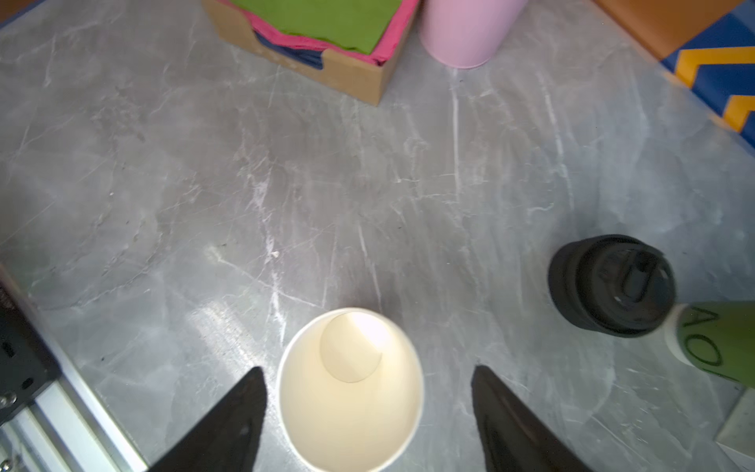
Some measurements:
How far does the cup at pixel x=351, y=388 sit to either side of the jaws? Use a full sentence. The left/right displacement of the cup at pixel x=351, y=388 relative to the tool tip is 1.4 cm left.
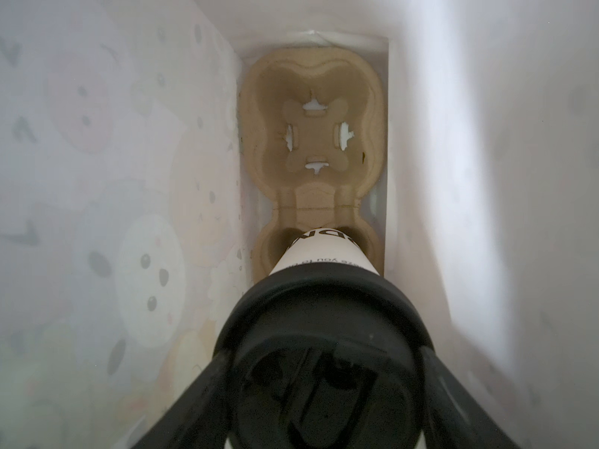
How far does the brown moulded-pulp cup carrier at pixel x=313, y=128 sit to either side of the jaws? Use a full sentence. The left/right displacement of the brown moulded-pulp cup carrier relative to the tool tip is 0.7 cm left.
